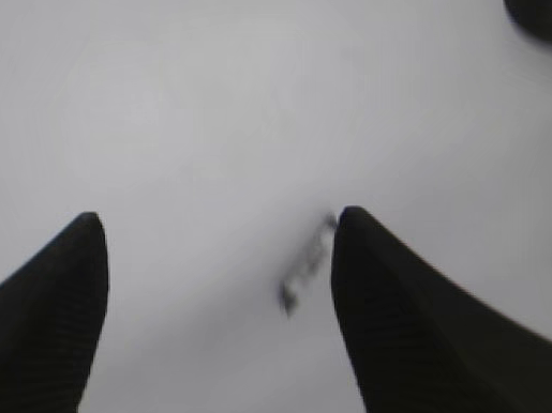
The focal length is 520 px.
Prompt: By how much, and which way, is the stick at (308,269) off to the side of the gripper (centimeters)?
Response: 5 centimeters right

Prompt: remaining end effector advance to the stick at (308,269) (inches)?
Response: 6 inches

